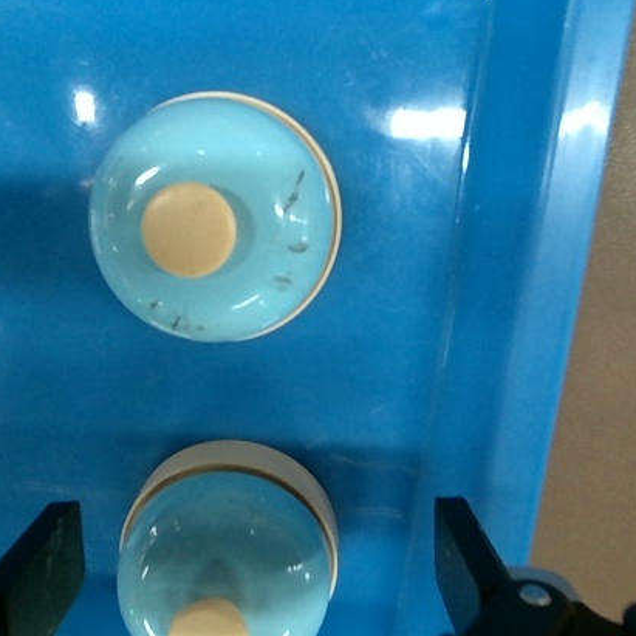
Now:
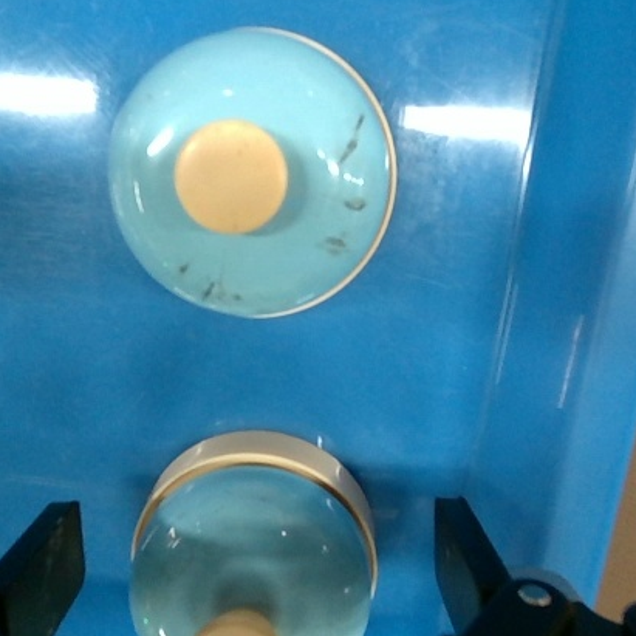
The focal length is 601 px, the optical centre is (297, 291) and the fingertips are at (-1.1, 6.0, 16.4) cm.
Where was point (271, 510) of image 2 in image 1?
[238, 510]
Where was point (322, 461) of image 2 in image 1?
[283, 464]
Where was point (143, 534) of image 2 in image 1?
[128, 534]
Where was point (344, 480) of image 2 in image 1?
[303, 479]
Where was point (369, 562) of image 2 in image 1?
[328, 553]
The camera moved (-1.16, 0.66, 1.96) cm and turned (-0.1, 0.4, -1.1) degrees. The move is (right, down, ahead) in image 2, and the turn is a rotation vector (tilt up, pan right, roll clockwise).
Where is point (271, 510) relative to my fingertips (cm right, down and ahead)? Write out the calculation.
Same point in image 1: (238, 510)
Lens distortion: small
Without the rotation = (238, 510) rotated by (0.1, -0.4, 1.1) degrees = (230, 508)
Shift in x = 230 - 271 = -41 px
Pixels from centre = 230 - 297 = -67 px
Depth = (focal length * move right - pixels from centre * move ahead) / shift = (601 * (-1.16) - (-67) * 1.96) / (-41) = (-697.16 - (-131.32)) / (-41) = -565.84 / (-41) = 13.8 cm
Right of the camera = (x - centre x) * depth / focal length = (271 - 297) * 13.8 / 601 = -0.6 cm
Down from the camera = (y - centre y) * depth / focal length = (510 - 291) * 13.8 / 601 = 5.0 cm
Offset = (right, down, depth) - fingertips = (-0.6, 5.0, 13.8) - (-1.1, 6.0, 16.4) = (0.5, -1.0, -2.6) cm
If I closed now, would that point be between the fingertips? maybe
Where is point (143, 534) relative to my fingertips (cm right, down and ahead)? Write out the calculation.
Same point in image 1: (128, 534)
Lens distortion: small
Without the rotation = (128, 534) rotated by (0.1, -0.4, 1.1) degrees = (119, 530)
Shift in x = 119 - 143 = -24 px
Pixels from centre = 119 - 297 = -178 px
Depth = (focal length * move right - pixels from centre * move ahead) / shift = (601 * (-1.16) - (-178) * 1.96) / (-24) = (-697.16 - (-348.88)) / (-24) = -348.28 / (-24) = 14.5 cm
Right of the camera = (x - centre x) * depth / focal length = (143 - 297) * 14.5 / 601 = -3.7 cm
Down from the camera = (y - centre y) * depth / focal length = (534 - 291) * 14.5 / 601 = 5.9 cm
Offset = (right, down, depth) - fingertips = (-3.7, 5.9, 14.5) - (-1.1, 6.0, 16.4) = (-2.6, -0.1, -1.9) cm
If I closed now, would that point be between the fingertips? maybe
